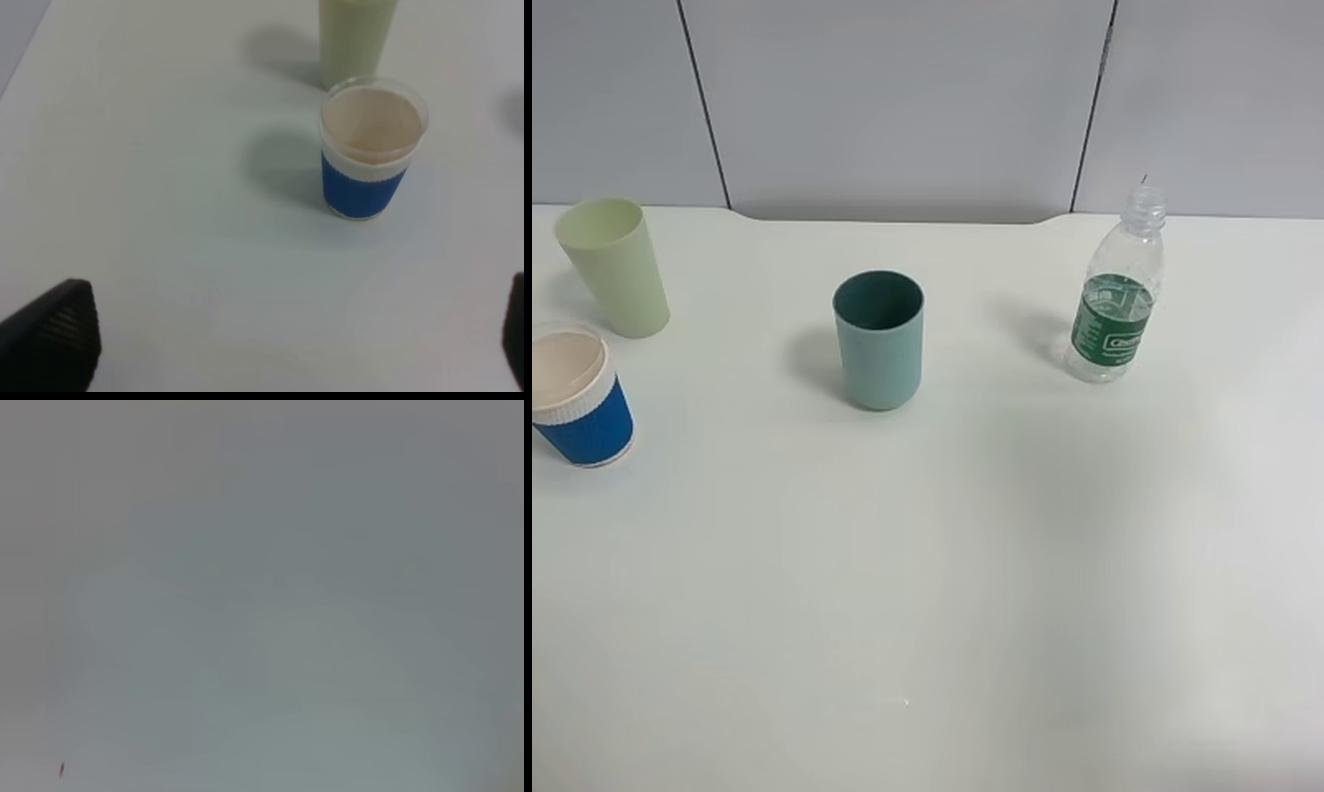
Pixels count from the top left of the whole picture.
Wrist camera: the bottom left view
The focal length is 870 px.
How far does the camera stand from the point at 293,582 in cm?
50.9

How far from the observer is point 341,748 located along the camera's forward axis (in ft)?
1.903

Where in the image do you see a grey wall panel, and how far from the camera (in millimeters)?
(256,557), 500 millimeters

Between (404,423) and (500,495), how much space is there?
2.77 inches

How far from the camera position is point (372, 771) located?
59.2cm

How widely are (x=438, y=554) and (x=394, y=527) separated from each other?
0.032 meters

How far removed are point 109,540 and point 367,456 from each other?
15.0 cm

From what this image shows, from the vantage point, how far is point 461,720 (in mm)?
569

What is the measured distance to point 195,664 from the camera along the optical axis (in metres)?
0.540

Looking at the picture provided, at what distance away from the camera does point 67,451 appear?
1.523ft

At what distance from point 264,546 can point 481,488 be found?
4.89 inches

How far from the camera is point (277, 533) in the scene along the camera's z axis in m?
0.491

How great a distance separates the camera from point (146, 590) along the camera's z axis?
1.676 ft

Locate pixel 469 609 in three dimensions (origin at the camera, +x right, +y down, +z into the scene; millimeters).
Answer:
(126, 8, 521)

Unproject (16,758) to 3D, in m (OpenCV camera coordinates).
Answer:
(-0.161, 0.107, 0.579)
